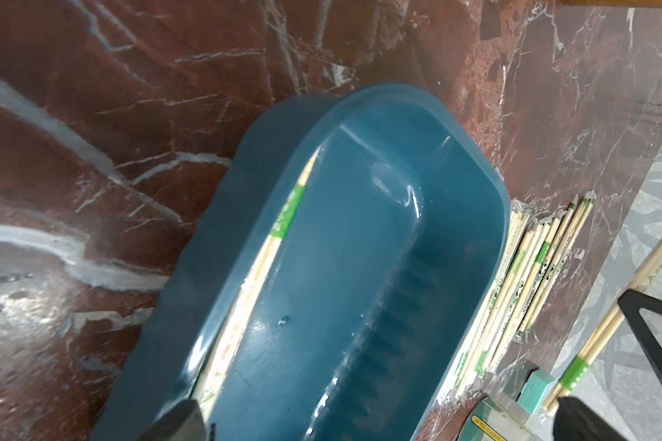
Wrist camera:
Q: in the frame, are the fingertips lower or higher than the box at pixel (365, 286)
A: lower
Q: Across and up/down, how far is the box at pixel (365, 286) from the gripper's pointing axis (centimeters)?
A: left by 0.8 centimeters; down by 5.6 centimeters
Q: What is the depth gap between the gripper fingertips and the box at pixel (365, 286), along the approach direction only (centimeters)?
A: roughly 12.7 centimeters
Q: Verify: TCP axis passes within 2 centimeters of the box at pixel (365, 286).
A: nope
